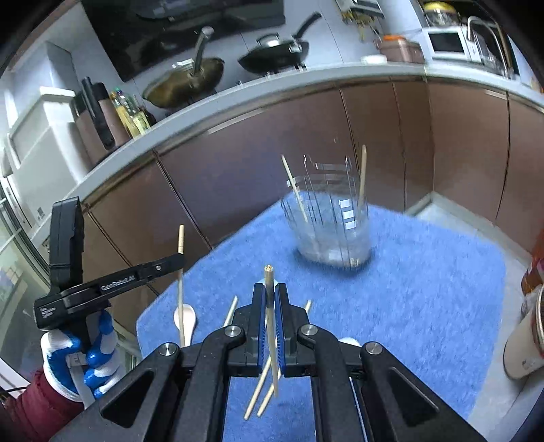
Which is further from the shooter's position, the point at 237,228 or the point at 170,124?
the point at 237,228

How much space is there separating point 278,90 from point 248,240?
1.337 feet

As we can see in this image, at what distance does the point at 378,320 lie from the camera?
254 mm

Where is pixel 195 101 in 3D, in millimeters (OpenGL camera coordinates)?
(-276, 508, -628)

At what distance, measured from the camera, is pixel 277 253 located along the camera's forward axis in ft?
1.449

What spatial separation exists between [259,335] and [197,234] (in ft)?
1.800

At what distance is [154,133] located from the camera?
0.406 meters

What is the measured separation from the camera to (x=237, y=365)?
0.062 m

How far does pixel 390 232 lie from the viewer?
36.9cm

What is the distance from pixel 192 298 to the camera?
0.419 metres

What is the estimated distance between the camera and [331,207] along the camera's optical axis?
292 millimetres

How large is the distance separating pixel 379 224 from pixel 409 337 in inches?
9.76

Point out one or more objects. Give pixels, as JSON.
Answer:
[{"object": "cup", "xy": [524, 343]}, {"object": "white spoon", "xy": [185, 320]}]

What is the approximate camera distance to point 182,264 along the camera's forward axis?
0.736ft

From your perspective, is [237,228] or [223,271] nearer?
[223,271]

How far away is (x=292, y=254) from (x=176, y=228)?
0.342 metres

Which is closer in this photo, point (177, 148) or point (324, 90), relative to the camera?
point (177, 148)

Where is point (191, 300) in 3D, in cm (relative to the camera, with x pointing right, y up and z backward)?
(-16.6, -13.7, -41.6)
